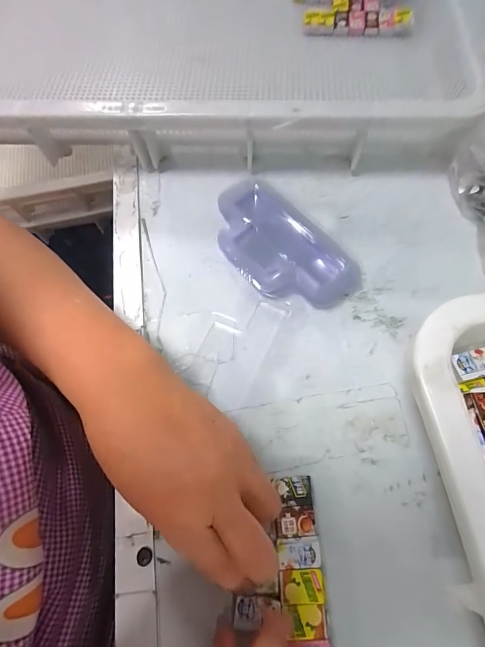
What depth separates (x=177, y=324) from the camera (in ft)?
0.950

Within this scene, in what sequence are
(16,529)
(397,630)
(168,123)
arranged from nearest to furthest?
(16,529) < (397,630) < (168,123)

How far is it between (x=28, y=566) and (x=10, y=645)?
34 millimetres

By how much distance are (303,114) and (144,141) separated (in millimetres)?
144

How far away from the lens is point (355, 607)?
8.24 inches

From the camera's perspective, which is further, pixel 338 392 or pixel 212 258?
pixel 212 258

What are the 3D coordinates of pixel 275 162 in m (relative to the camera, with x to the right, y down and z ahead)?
(0.033, -0.161, 0.358)

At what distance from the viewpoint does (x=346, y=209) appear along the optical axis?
13.11 inches

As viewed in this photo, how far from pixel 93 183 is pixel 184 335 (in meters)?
0.350

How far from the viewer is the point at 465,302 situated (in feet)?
0.693

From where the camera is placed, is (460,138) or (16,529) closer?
(16,529)

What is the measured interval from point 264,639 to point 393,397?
6.54 inches

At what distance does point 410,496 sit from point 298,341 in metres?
0.129

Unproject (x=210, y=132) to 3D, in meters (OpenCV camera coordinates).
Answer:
(-0.030, -0.175, 0.328)

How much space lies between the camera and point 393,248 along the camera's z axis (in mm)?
316

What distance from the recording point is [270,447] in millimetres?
252

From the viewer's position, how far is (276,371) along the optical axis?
27.3 cm

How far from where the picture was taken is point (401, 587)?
0.212 metres

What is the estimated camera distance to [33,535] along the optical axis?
0.177 metres

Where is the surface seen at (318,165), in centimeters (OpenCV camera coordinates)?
(7.5, -15.7, 35.4)

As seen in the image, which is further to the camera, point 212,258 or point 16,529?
point 212,258

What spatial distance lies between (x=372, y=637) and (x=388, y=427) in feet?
0.394

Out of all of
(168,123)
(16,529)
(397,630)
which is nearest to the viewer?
(16,529)
